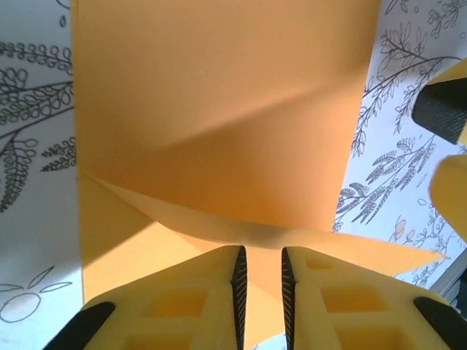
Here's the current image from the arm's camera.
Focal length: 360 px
[INFO] offset from gripper axis to the orange paper sheet near (224,26): Left by 11 mm, then up by 56 mm
[INFO] the orange paper sheet near (224,26) observed depth: 95 mm
